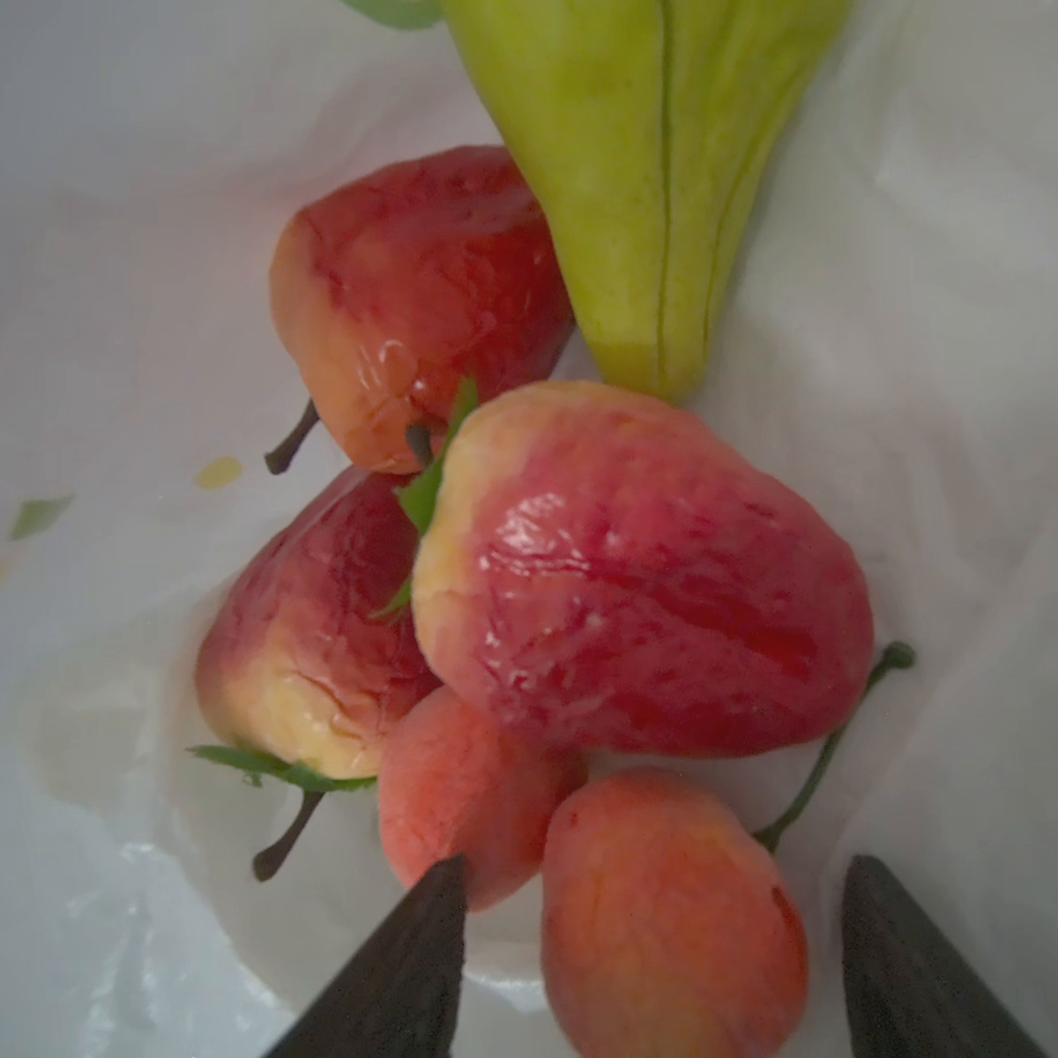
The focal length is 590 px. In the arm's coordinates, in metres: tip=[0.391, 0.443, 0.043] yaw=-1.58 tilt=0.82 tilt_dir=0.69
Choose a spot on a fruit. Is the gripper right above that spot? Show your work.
Fruit: at (672, 927)
Where the gripper would land: (590, 867)
Gap right in the image: about 0.021 m
Gap up in the image: about 0.002 m
Image right, in the arm's axes = (cos(yaw), sin(yaw)) = (cos(-1.58), sin(-1.58)) = (-0.009, -1.000)
Image up, in the arm's axes = (-sin(yaw), cos(yaw)) = (1.000, -0.009)
Move = gap right * image right + gap up * image up = 0.021 * (-0.009, -1.000) + 0.002 * (1.000, -0.009) = (0.002, -0.021) m
Target = tip + move = (0.391, 0.443) + (0.002, -0.021) = (0.393, 0.422) m
Length of the move = sqrt(0.002^2 + (-0.021)^2) = 0.021 m
Lined up (within 0.02 m)? 0.021 >= 0.02, so no
